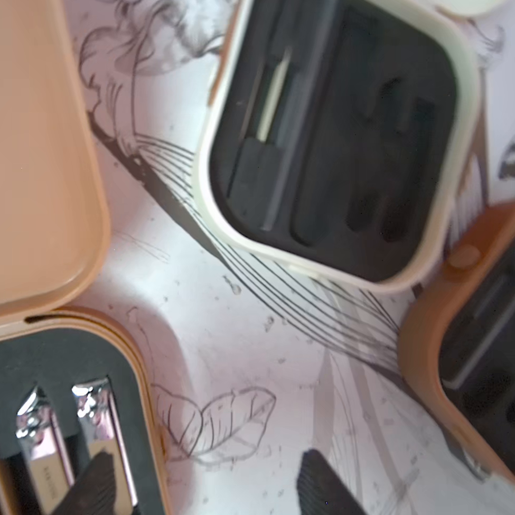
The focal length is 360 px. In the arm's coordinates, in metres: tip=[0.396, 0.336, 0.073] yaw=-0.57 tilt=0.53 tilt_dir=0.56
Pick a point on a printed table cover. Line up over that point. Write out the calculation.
Printed table cover: pixel (228, 345)
Spot straight below the gripper: (178, 404)
Offset right in the image ≈ 0.020 m
Offset up in the image ≈ 0.022 m
Image right, in the arm's axes = (cos(yaw), sin(yaw)) = (cos(-0.57), sin(-0.57)) = (0.842, -0.540)
Image up, in the arm's axes = (-sin(yaw), cos(yaw)) = (0.540, 0.842)
Move = offset right × image right + offset up × image up = 0.020 × (0.842, -0.540) + 0.022 × (0.540, 0.842) = (0.029, 0.008) m
Target = tip + move = (0.396, 0.336) + (0.029, 0.008) = (0.425, 0.344) m
Length of the move = √(0.029² + 0.008²) = 0.030 m
Lined up to begin with (within 0.02 m)? 0.030 ≥ 0.02, so no
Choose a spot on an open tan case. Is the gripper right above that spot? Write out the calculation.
Open tan case: pixel (37, 355)
Spot straight below the gripper: (178, 404)
Offset right in the image ≈ -0.051 m
Offset up in the image ≈ 0.023 m
Image right, in the arm's axes = (cos(yaw), sin(yaw)) = (cos(-0.57), sin(-0.57)) = (0.842, -0.540)
Image up, in the arm's axes = (-sin(yaw), cos(yaw)) = (0.540, 0.842)
Move = offset right × image right + offset up × image up = -0.051 × (0.842, -0.540) + 0.023 × (0.540, 0.842) = (-0.031, 0.047) m
Target = tip + move = (0.396, 0.336) + (-0.031, 0.047) = (0.365, 0.383) m
Length of the move = √((-0.031)² + 0.047²) = 0.056 m
Lined up (within 0.02 m)? 0.056 ≥ 0.02, so no
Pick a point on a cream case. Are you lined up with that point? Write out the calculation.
Cream case: pixel (339, 125)
Spot straight below the gripper: (178, 404)
Offset right in the image ≈ 0.060 m
Offset up in the image ≈ 0.105 m
Image right, in the arm's axes = (cos(yaw), sin(yaw)) = (cos(-0.57), sin(-0.57)) = (0.842, -0.540)
Image up, in the arm's axes = (-sin(yaw), cos(yaw)) = (0.540, 0.842)
Move = offset right × image right + offset up × image up = 0.060 × (0.842, -0.540) + 0.105 × (0.540, 0.842) = (0.107, 0.056) m
Target = tip + move = (0.396, 0.336) + (0.107, 0.056) = (0.503, 0.392) m
Length of the move = √(0.107² + 0.056²) = 0.121 m
Lined up (within 0.02 m)? 0.121 ≥ 0.02, so no
